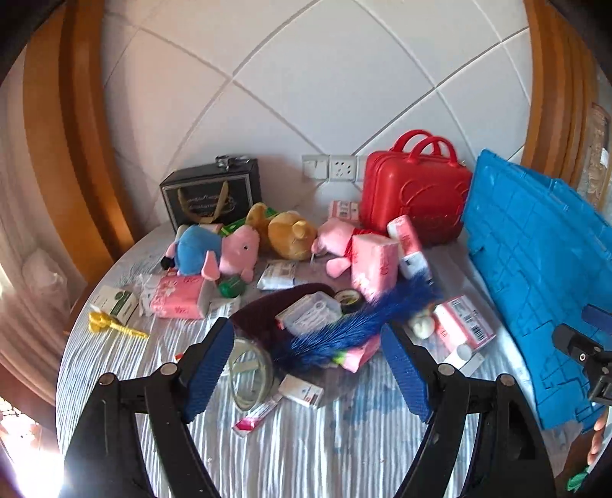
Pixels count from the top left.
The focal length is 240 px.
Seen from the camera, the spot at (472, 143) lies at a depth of 23 inches.
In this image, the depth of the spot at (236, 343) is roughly 12 inches.
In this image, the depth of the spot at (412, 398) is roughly 3 inches.
